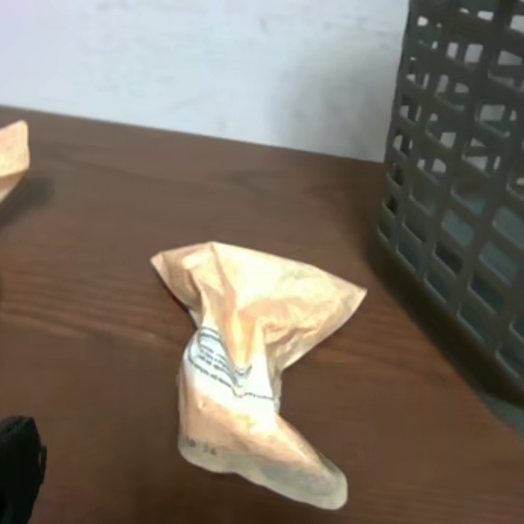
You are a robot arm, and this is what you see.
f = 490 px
the tan packet @ <268, 304> offset from the fingertips along pointing direction:
7 inches.
